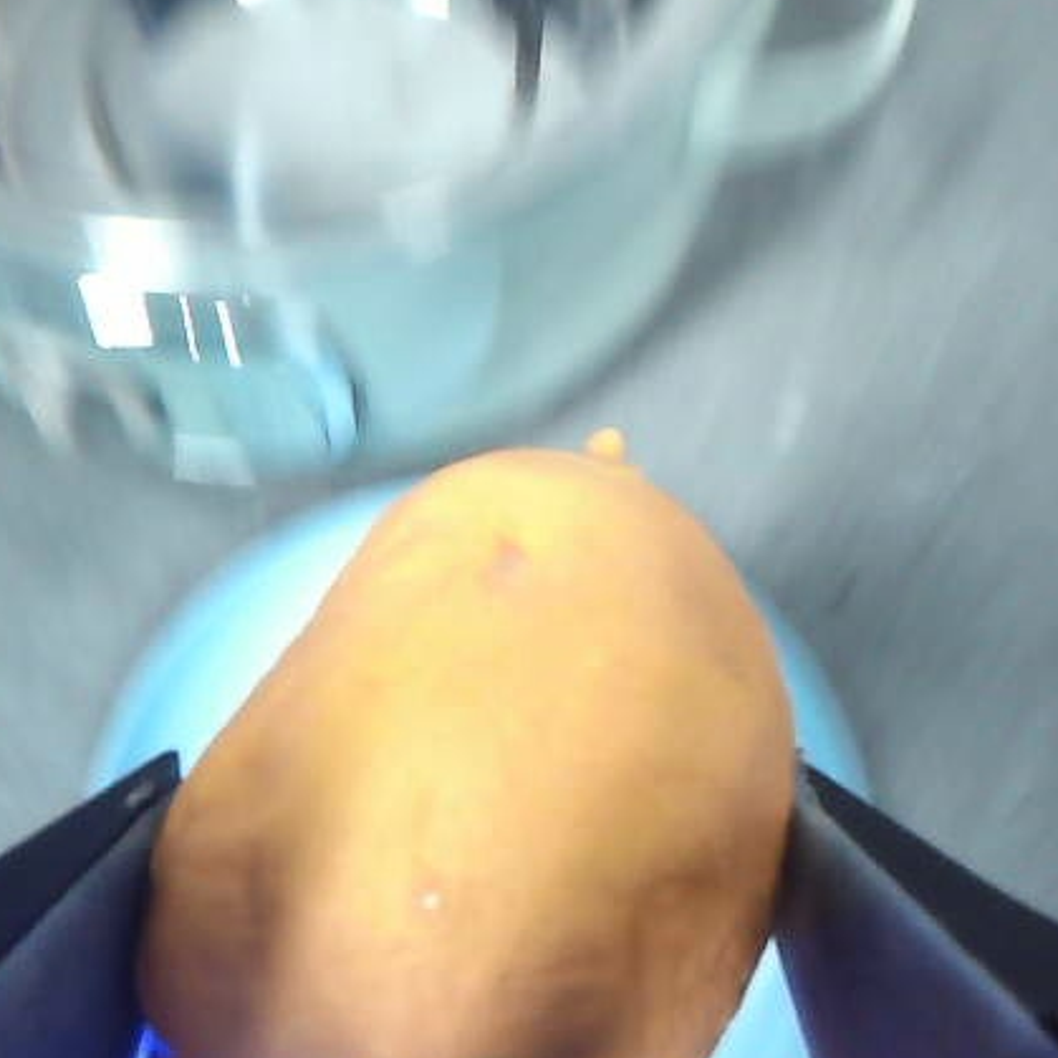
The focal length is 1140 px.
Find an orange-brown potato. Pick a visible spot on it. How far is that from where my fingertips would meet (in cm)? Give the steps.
Where the fingertips would meet: at (471, 782), depth ≈ 13.4 cm
Orange-brown potato: at (478, 842), depth ≈ 9.0 cm
Ahead = object depth − fingertip depth = 9.0 − 13.4 = -4.4 cm
Right of the fingertips ≈ 0.1 cm
Down from the fingertips ≈ -0.4 cm
Total distance = √(ahead² + right² + down²) = √((-4.4)² + 0.1² + (-0.4)²) = 4.4 cm
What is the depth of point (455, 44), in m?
0.367
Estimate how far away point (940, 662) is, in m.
0.332
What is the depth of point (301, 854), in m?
0.093
